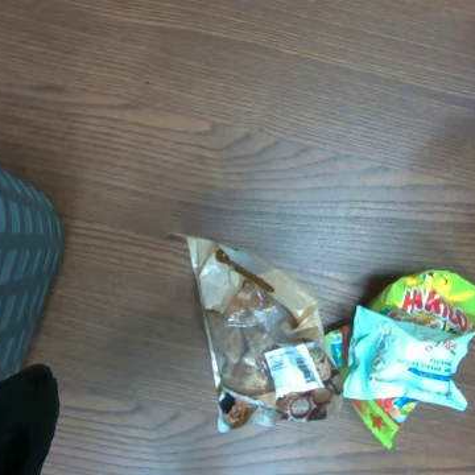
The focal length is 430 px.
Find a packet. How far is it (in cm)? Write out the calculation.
Position in the image: (277, 375)
Edges: (255, 258), (283, 419)
Span in pixels = √((283 - 255)² + (419 - 258)²) = 163 px
Actual span ≈ 15.8 cm
Depth = focal length × actual span / span in pixels = 430 × 15.8 / 163 = 41.7 cm
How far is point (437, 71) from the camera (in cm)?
45.0
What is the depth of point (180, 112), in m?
0.42
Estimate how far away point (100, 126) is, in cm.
41.6
